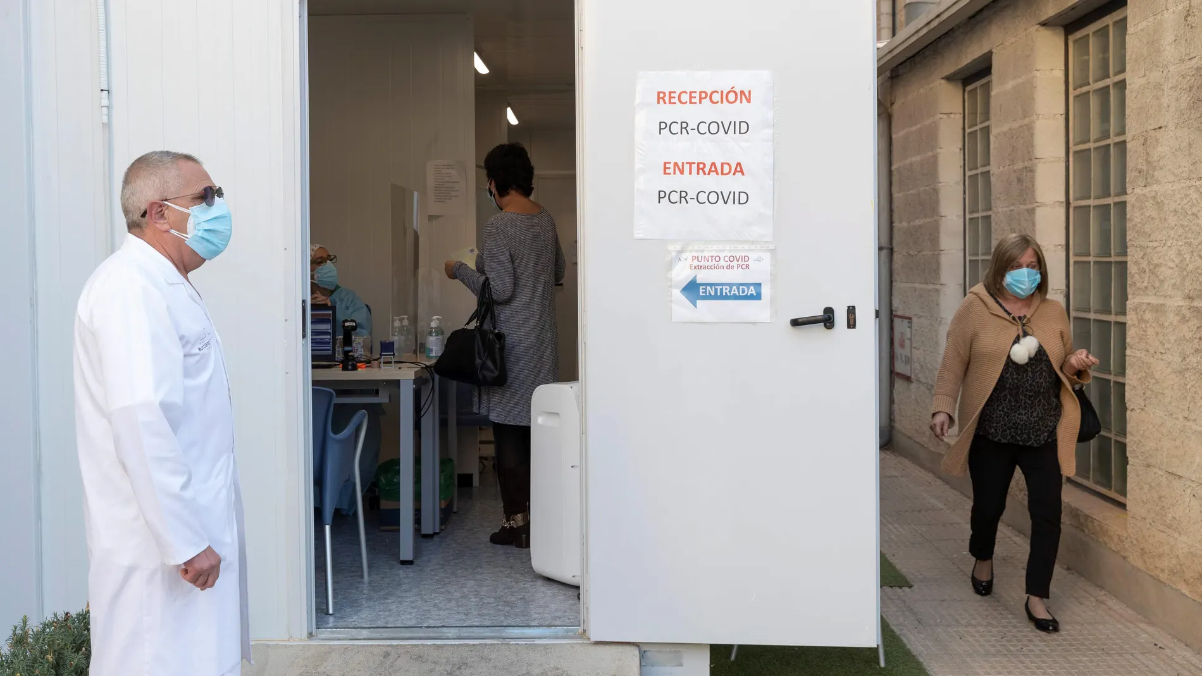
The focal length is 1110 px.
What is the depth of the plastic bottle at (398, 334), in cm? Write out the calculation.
Endpoints: (400, 315), (397, 358)
Physical span ≈ 25.0 cm
Span in the image = √((400 - 397)² + (358 - 315)²) = 43 px
Distance = focal length × physical span / span in the image = 1110 × 25.0 / 43 = 645.3 cm
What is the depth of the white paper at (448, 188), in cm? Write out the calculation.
Endpoints: (446, 160), (446, 216)
Physical span ≈ 35.7 cm
Span in the image = 216 - 160 = 56 px
Distance = focal length × physical span / span in the image = 1110 × 35.7 / 56 = 707.6 cm
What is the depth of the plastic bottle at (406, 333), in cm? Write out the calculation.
Endpoints: (402, 315), (406, 356)
Physical span ≈ 24.7 cm
Span in the image = √((406 - 402)² + (356 - 315)²) = 41 px
Distance = focal length × physical span / span in the image = 1110 × 24.7 / 41 = 668.7 cm
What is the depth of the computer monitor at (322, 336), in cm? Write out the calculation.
Endpoints: (324, 304), (324, 362)
Physical span ≈ 28.5 cm
Span in the image = 362 - 304 = 58 px
Distance = focal length × physical span / span in the image = 1110 × 28.5 / 58 = 545.4 cm
